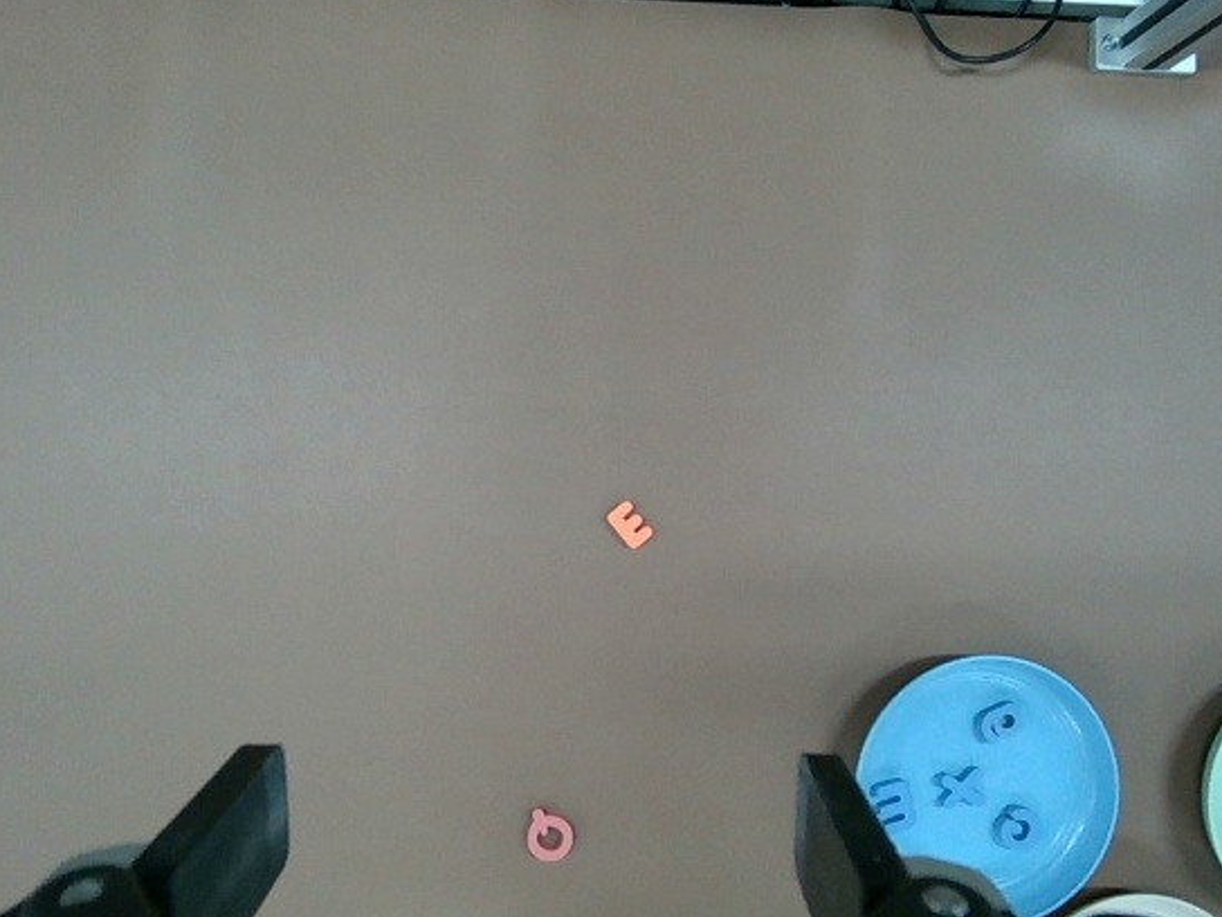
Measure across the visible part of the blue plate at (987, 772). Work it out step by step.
Actual span ≈ 19.0 cm
Edges: (883, 711), (1110, 835)
Apparent span = √((1110 - 883)² + (835 - 711)²) = 259 px
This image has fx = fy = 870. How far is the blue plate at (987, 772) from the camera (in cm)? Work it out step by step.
Distance from the camera = focal length · actual span / apparent span = 870 · 19.0 / 259 = 63.8 cm
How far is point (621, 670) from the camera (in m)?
0.637
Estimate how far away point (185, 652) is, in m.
0.618
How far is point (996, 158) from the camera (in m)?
0.666
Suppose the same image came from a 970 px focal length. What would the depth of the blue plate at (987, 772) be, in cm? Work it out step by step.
Distance from the camera = focal length · actual span / apparent span = 970 · 19.0 / 259 = 71.2 cm
